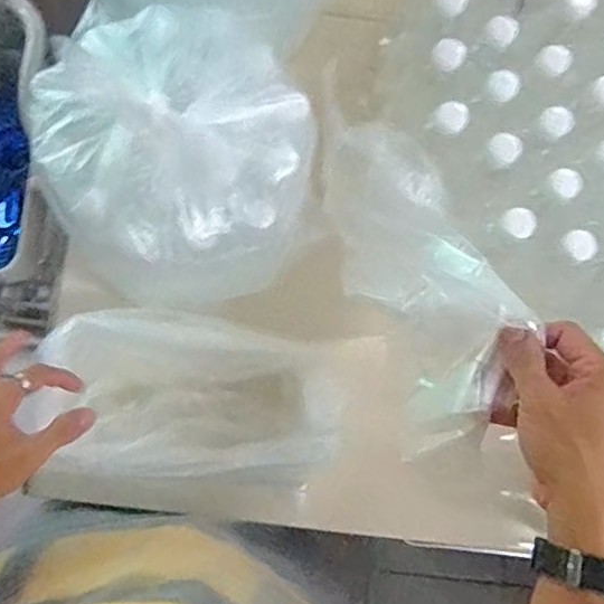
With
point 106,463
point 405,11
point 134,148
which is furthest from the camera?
point 405,11

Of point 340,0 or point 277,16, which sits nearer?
point 277,16

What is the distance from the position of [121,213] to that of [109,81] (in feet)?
0.356

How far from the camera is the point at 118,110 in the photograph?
48.6 centimetres

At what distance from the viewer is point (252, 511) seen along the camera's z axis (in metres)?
0.649

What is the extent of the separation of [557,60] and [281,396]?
0.416m

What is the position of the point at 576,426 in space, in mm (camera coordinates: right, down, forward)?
(171, 78, 418)

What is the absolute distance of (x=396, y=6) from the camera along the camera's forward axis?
0.741 meters

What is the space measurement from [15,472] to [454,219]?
456 millimetres

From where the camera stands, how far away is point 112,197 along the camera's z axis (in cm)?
48.3

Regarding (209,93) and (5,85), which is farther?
(5,85)

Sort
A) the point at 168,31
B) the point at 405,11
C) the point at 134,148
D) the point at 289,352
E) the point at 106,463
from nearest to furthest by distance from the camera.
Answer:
the point at 134,148 → the point at 168,31 → the point at 106,463 → the point at 289,352 → the point at 405,11

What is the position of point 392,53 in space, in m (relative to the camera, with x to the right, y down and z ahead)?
(0.104, -0.292, 0.741)

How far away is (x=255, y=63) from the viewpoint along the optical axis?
0.540m

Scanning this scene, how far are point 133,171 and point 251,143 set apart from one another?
0.108 meters

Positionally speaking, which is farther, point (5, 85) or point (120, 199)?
point (5, 85)

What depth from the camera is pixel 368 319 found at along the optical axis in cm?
77.6

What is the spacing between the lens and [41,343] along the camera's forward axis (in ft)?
1.924

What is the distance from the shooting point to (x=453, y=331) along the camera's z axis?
478mm

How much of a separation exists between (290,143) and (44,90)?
0.215 meters

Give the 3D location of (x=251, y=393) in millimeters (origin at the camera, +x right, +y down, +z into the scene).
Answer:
(-55, 96, 661)

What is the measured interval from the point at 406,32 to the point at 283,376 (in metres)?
0.414

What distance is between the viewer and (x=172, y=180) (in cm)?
48.7
